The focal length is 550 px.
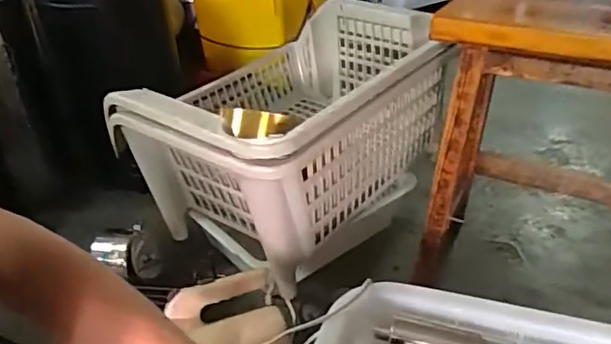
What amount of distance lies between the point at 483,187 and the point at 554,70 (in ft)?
1.663

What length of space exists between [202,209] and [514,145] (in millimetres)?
747

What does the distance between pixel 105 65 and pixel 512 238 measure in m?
0.790

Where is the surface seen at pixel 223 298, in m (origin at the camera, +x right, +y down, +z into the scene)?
(-0.111, 0.171, 0.745)

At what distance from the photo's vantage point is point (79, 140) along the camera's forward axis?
117.2 cm

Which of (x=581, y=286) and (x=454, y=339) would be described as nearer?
(x=454, y=339)

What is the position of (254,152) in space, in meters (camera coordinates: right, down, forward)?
(-0.058, -0.022, 0.631)

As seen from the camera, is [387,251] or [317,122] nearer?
[317,122]

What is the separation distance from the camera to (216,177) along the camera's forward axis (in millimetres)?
770

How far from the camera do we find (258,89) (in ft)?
3.598

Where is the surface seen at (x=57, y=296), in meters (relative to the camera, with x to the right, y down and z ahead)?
(-0.193, 0.097, 0.434)

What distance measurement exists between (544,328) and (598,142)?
807mm

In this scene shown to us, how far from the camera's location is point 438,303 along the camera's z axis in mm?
599

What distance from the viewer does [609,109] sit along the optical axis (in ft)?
4.300

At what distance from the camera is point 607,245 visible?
3.141ft

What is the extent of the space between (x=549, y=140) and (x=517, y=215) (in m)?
0.295

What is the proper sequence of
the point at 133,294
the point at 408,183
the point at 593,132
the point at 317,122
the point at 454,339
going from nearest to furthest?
the point at 133,294 → the point at 454,339 → the point at 317,122 → the point at 408,183 → the point at 593,132

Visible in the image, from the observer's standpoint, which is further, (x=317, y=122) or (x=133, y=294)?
(x=317, y=122)

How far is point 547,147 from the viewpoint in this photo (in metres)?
1.213

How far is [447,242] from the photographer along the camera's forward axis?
1.004 m

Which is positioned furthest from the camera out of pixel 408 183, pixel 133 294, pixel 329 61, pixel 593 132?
pixel 593 132

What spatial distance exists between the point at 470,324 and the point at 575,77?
0.302 metres

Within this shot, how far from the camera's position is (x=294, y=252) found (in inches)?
29.33
